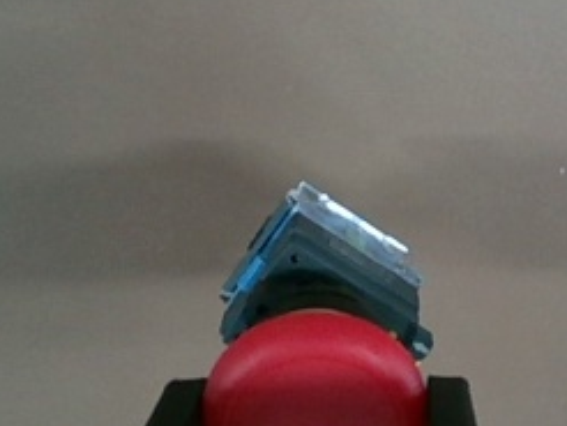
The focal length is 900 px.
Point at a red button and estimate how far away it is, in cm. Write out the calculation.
Location: (316, 394)
Endpoints: (203, 417), (425, 417)
Size in pixels = 425 − 203 = 222 px
True size ≈ 3.7 cm
Depth = focal length × true size / size in pixels = 900 × 3.7 / 222 = 15.0 cm
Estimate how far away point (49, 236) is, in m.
0.273
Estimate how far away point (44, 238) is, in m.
0.273
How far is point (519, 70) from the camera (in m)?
0.267
